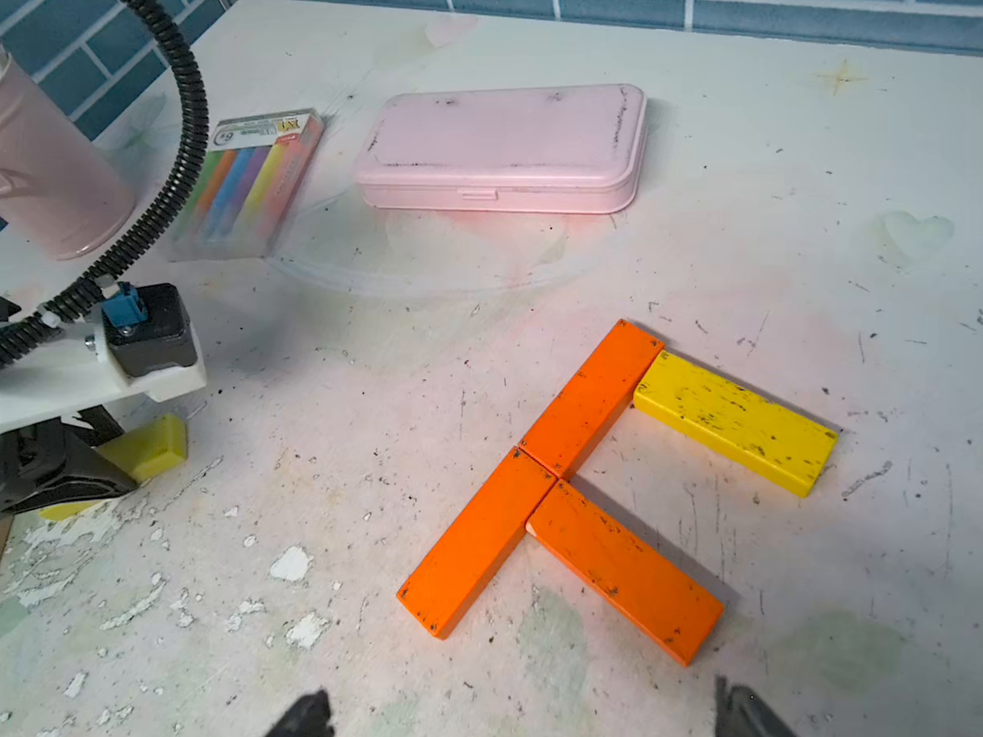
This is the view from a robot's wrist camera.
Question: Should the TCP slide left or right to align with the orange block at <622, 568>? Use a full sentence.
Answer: The lateral correction needed for the orange block at <622, 568> is to the right.

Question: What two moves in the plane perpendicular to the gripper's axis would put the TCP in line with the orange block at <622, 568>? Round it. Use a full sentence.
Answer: The alignment correction needed for the orange block at <622, 568> in gripper coordinates is 5 cm to the right and 8 cm down.

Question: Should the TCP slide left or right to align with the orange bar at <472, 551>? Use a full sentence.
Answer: The lateral correction needed for the orange bar at <472, 551> is to the left.

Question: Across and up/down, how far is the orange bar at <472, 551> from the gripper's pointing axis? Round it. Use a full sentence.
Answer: The in-plane displacement from the gripper axis to the orange bar at <472, 551> amounts to 2 cm to the left and 9 cm down.

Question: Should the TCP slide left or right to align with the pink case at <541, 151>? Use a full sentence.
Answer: The lateral correction needed for the pink case at <541, 151> is to the right.

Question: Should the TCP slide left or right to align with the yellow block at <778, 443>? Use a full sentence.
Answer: The lateral correction needed for the yellow block at <778, 443> is to the right.

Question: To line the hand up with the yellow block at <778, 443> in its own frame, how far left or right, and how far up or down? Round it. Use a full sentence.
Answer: To center the yellow block at <778, 443> on the tool axis, the gripper moves 12 cm to the right and 4 cm down.

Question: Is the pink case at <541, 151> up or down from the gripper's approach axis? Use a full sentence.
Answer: For pointing at the pink case at <541, 151>, the required vertical shift in the gripper's frame is up.

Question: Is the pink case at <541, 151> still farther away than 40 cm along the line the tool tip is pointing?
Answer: no

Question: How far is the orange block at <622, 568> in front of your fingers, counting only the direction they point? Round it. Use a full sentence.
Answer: The orange block at <622, 568> lies ahead of the gripper tips, along the gripper axis, by 12 cm.

